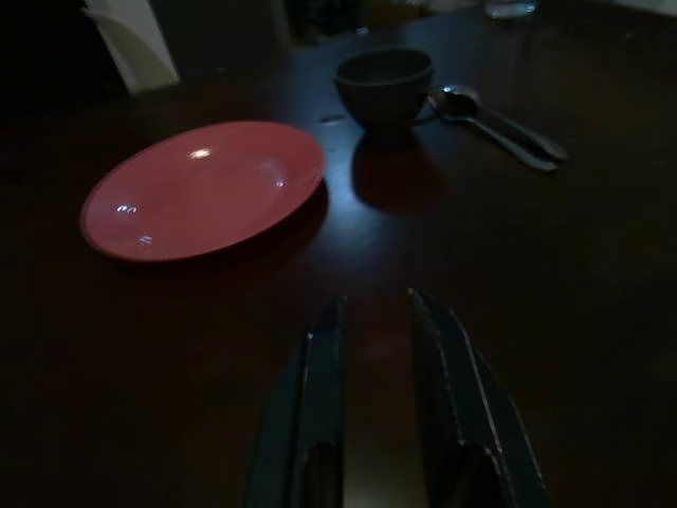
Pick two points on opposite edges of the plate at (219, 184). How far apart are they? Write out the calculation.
Physical size ~ 21.0 cm
Edges: (83, 230), (321, 151)
Size in pixels = sqrt((321 - 83)**2 + (230 - 151)**2) = 251 px
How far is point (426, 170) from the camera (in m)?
0.395
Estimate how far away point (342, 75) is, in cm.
44.1
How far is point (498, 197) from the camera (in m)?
0.353
